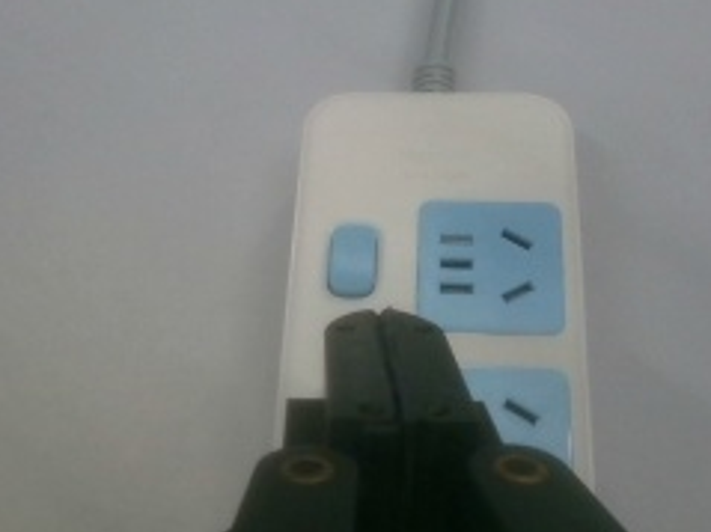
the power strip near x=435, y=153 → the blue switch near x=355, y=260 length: 4 centimetres.
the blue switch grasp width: 1 centimetre.
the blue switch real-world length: 2 centimetres.
